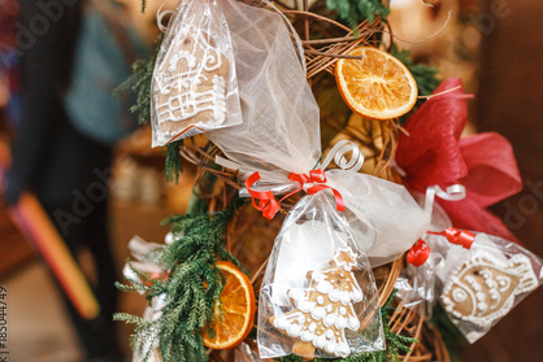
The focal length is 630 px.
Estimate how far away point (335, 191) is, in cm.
49.0
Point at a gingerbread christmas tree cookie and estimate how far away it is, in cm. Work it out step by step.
Location: (324, 309)
Endpoints: (302, 356), (352, 251)
Apparent size = √((352 − 302)² + (356 − 251)²) = 116 px
Physical size ≈ 8.7 cm
Distance = focal length × physical size ÷ apparent size = 630 × 8.7 ÷ 116 = 47.2 cm
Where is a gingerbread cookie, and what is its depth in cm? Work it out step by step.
Location: (190, 84)
Endpoints: (181, 134), (198, 27)
Apparent size = √((198 − 181)² + (134 − 27)²) = 108 px
Physical size ≈ 8.0 cm
Distance = focal length × physical size ÷ apparent size = 630 × 8.0 ÷ 108 = 46.7 cm
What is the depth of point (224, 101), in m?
0.465
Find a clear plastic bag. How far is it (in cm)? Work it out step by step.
Location: (318, 288)
Endpoints: (313, 195), (321, 356)
Apparent size = √((321 − 313)² + (356 − 195)²) = 161 px
Physical size ≈ 12.3 cm
Distance = focal length × physical size ÷ apparent size = 630 × 12.3 ÷ 161 = 48.1 cm
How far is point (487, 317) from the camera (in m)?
0.578
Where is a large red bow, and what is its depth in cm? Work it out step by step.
Location: (459, 160)
Endpoints: (421, 107), (512, 238)
Apparent size = √((512 − 421)² + (238 − 107)²) = 160 px
Physical size ≈ 14.5 cm
Distance = focal length × physical size ÷ apparent size = 630 × 14.5 ÷ 160 = 57.1 cm
